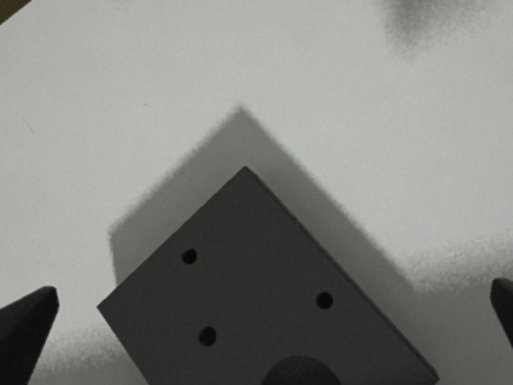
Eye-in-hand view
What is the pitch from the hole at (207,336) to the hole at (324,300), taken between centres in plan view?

0.033 metres

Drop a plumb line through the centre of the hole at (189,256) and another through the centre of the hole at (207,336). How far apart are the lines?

0.022 metres

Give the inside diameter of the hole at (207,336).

0.005 metres

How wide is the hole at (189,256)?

0.005 metres

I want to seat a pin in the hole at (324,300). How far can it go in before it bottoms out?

0.006 metres

